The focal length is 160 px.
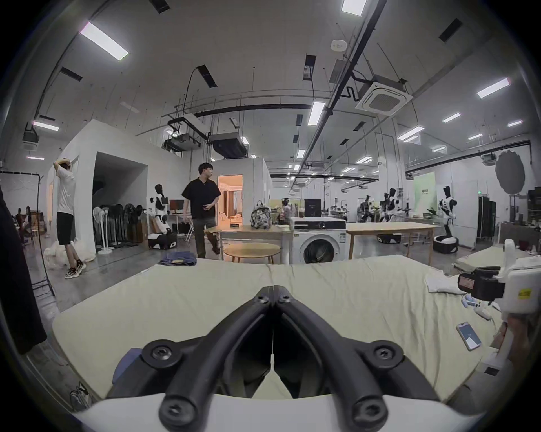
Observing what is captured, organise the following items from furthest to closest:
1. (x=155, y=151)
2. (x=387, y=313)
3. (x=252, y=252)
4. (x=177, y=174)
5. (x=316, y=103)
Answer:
(x=177, y=174) > (x=155, y=151) > (x=316, y=103) > (x=252, y=252) > (x=387, y=313)

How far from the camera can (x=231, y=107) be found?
12.161 feet

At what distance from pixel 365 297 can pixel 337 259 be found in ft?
3.647

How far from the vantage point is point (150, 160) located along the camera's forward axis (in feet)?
13.101

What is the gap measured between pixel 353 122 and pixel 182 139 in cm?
766.4

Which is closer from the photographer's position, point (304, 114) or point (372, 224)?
point (372, 224)

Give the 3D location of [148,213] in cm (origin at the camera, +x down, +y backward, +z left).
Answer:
(-7.1, -312.9, 292.2)

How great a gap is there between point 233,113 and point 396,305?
7990 mm

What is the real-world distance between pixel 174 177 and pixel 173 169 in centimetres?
30.2

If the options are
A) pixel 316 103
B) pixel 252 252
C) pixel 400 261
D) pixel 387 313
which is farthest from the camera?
pixel 316 103

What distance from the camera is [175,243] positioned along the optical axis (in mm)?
3480

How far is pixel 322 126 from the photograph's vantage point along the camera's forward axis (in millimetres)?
4587

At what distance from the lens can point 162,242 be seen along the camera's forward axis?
3129mm

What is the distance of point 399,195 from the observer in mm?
5312

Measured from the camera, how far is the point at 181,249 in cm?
342.3

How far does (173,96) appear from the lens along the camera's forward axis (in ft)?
13.951

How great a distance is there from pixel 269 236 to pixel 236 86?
559.4cm

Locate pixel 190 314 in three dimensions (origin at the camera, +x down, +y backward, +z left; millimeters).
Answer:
(384, -503, 315)

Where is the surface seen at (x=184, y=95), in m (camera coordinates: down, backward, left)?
(-4.626, -4.384, 3.290)

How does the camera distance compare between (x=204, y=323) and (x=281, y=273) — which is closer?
(x=204, y=323)

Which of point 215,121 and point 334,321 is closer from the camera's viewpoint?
point 334,321

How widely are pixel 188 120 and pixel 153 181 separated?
2266 mm

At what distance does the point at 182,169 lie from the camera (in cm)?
581.2
